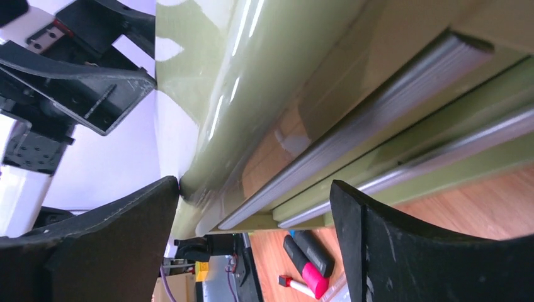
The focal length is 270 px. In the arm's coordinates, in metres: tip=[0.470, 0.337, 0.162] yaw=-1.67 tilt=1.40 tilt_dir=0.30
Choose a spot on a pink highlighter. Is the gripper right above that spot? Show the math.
Pink highlighter: at (316, 281)
Spot straight below the gripper: (413, 190)
Error right in the image ≈ -0.153 m
Error up in the image ≈ -0.090 m
Image right, in the arm's axes = (cos(yaw), sin(yaw)) = (cos(-1.67), sin(-1.67)) = (-0.099, -0.995)
Image up, in the arm's axes = (-sin(yaw), cos(yaw)) = (0.995, -0.099)
Move = error right × image right + error up × image up = -0.153 × (-0.099, -0.995) + (-0.090) × (0.995, -0.099) = (-0.074, 0.161) m
Target = tip + move = (0.470, 0.337) + (-0.074, 0.161) = (0.396, 0.498) m
Length of the move = √((-0.074)² + 0.161²) = 0.177 m
Lined up (within 0.02 m)? 0.177 ≥ 0.02, so no
